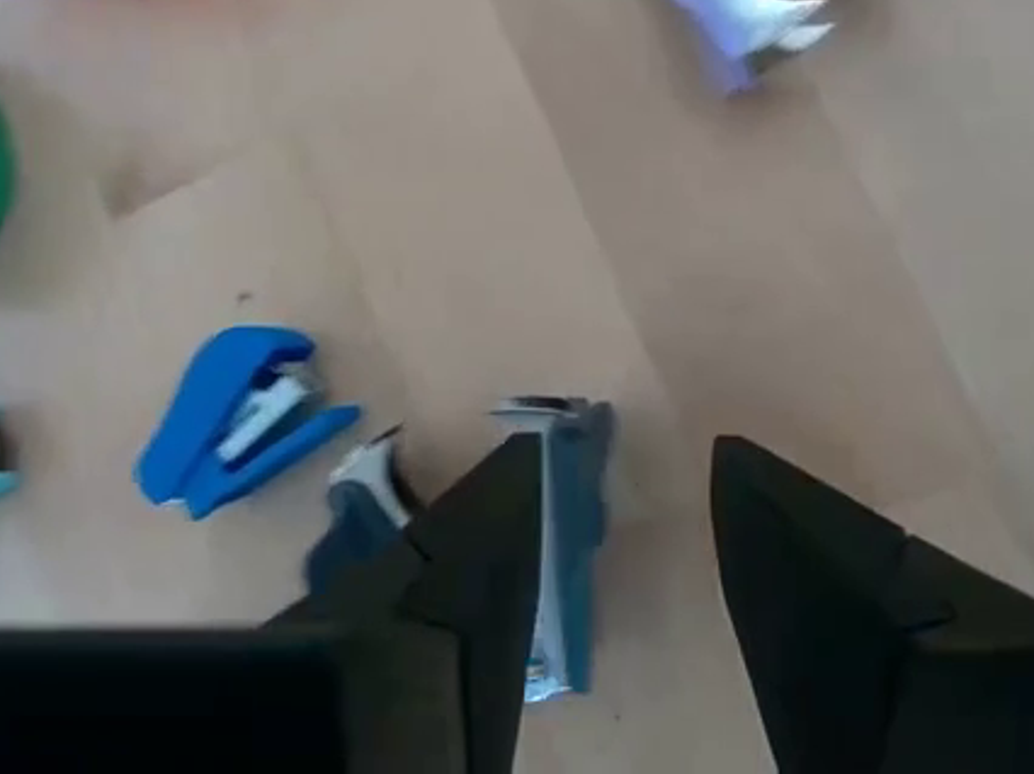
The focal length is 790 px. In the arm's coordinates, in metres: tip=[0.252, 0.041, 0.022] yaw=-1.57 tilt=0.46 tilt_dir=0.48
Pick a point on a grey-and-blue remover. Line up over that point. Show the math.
Grey-and-blue remover: pixel (561, 537)
Going straight down, the gripper lands at: (661, 443)
Gap right in the picture ≈ -0.014 m
Gap up in the picture ≈ -0.013 m
Picture right, in the arm's axes = (cos(yaw), sin(yaw)) = (cos(-1.57), sin(-1.57)) = (0.001, -1.000)
Picture up, in the arm's axes = (-sin(yaw), cos(yaw)) = (1.000, 0.001)
Move = gap right * picture right + gap up * picture up = -0.014 * (0.001, -1.000) + (-0.013) * (1.000, 0.001) = (-0.013, 0.014) m
Goal = tip + move = (0.252, 0.041) + (-0.013, 0.014) = (0.239, 0.055) m
Distance to move = sqrt((-0.013)^2 + 0.014^2) = 0.019 m
Lined up to begin with (within 0.02 m)? 0.019 < 0.02, so yes
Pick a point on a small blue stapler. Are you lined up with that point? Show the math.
Small blue stapler: pixel (236, 416)
Going straight down, the gripper lands at: (661, 443)
Gap right in the picture ≈ -0.078 m
Gap up in the picture ≈ 0.005 m
Picture right, in the arm's axes = (cos(yaw), sin(yaw)) = (cos(-1.57), sin(-1.57)) = (0.001, -1.000)
Picture up, in the arm's axes = (-sin(yaw), cos(yaw)) = (1.000, 0.001)
Move = gap right * picture right + gap up * picture up = -0.078 * (0.001, -1.000) + 0.005 * (1.000, 0.001) = (0.005, 0.078) m
Goal = tip + move = (0.252, 0.041) + (0.005, 0.078) = (0.257, 0.119) m
Distance to move = sqrt(0.005^2 + 0.078^2) = 0.078 m
Lined up (within 0.02 m)? 0.078 >= 0.02, so no
